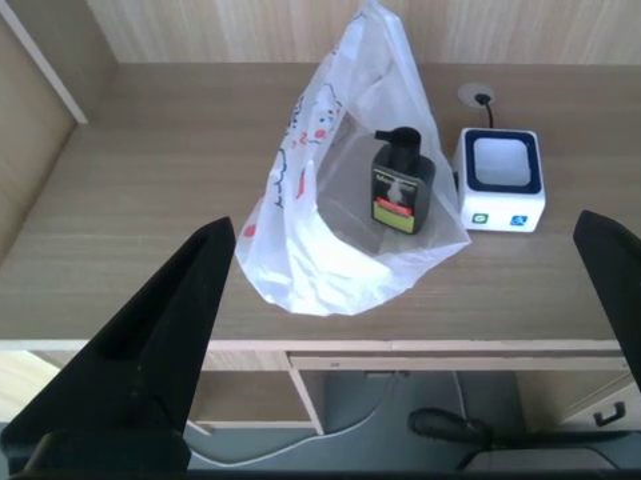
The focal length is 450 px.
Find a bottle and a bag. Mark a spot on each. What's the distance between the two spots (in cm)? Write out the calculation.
Bottle: pixel (402, 167), depth ≈ 45.2 cm
Bag: pixel (327, 262), depth ≈ 40.0 cm
Offset in the image plane ≈ 11.8 cm
Depth offset = 45.2 − 40.0 = 5.2 cm
Straight-line distance = √(offset in the image plane² + depth offset²) = √(11.8² + 5.2²) = 12.9 cm
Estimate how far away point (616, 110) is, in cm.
66.9
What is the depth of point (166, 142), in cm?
62.2
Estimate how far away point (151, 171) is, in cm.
59.0
